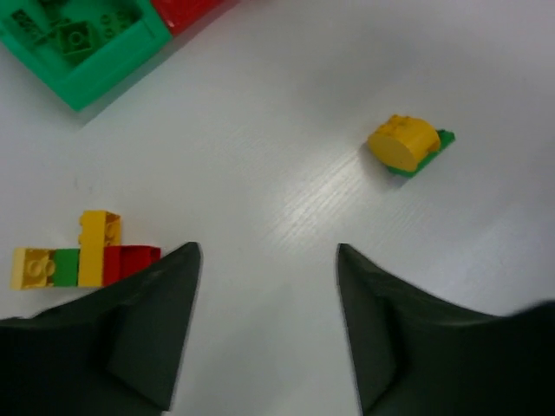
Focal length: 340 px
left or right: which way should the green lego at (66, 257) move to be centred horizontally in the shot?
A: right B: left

A

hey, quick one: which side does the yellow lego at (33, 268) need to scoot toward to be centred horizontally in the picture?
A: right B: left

A

